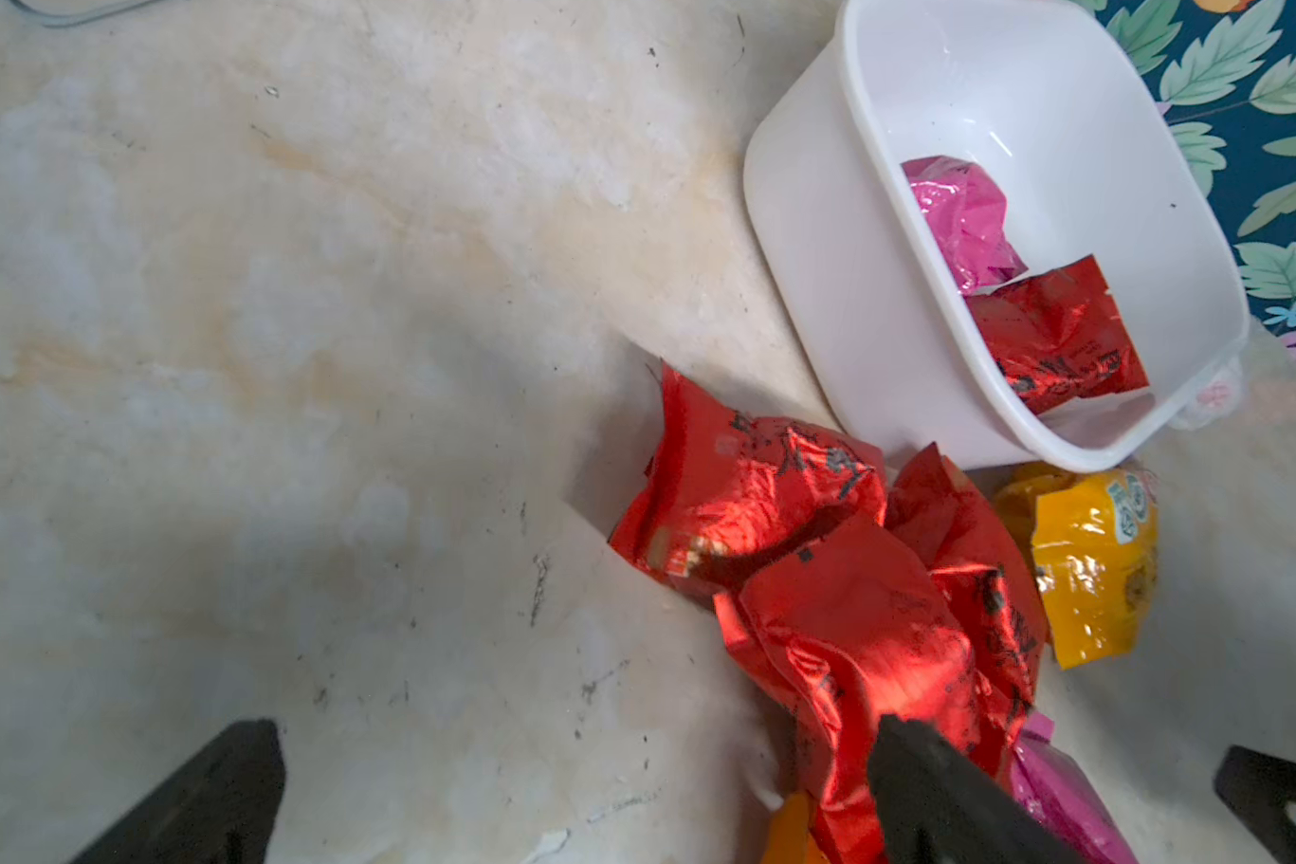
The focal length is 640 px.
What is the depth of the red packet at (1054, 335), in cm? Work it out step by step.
Physical span ≈ 4.6 cm
Opposite edges: (1031, 277), (1079, 397)
Apparent span = sqrt((1079 - 1031)^2 + (397 - 277)^2) = 129 px
Depth = focal length * physical span / apparent span = 640 * 4.6 / 129 = 22.8 cm
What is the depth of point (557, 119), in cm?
21.8
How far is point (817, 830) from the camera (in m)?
0.156
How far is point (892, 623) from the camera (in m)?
0.153
